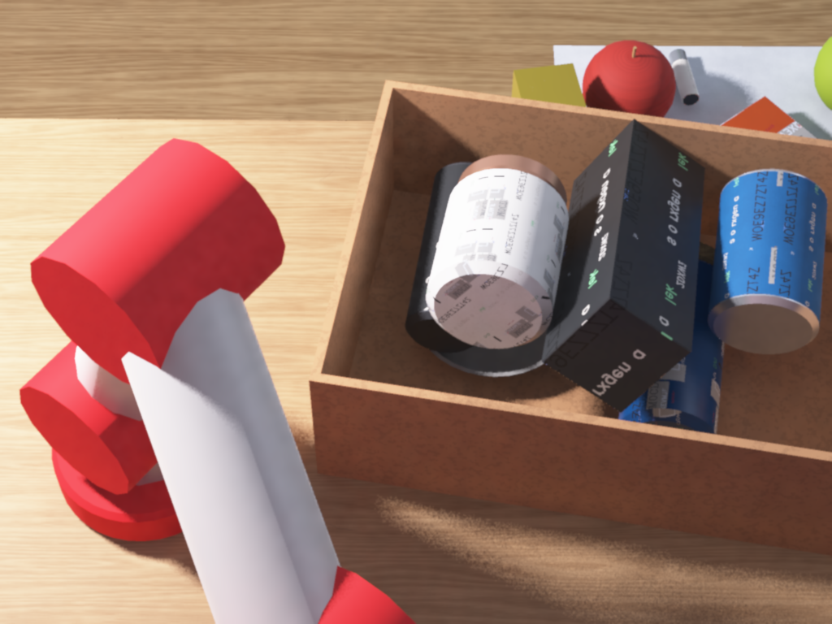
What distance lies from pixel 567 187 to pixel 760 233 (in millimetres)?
181

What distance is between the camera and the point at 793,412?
1186 mm

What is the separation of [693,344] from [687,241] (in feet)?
0.235

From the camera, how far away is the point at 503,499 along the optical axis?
1.143m

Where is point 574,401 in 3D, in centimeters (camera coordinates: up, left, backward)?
(-6.4, -11.3, -119.0)

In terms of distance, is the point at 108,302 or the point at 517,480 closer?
the point at 108,302

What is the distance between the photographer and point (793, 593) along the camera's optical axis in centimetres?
111.0

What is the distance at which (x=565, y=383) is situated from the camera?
119.9 centimetres

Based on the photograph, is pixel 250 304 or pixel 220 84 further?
pixel 220 84

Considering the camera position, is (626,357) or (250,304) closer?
(626,357)

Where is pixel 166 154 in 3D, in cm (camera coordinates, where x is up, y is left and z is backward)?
(8.5, 13.5, -90.5)

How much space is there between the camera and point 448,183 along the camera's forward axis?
1201mm

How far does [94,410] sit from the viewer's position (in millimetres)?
1023

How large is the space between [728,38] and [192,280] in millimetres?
1658

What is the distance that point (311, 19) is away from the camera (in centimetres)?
240.7

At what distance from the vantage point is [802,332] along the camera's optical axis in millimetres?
1126

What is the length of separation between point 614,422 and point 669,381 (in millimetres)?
92
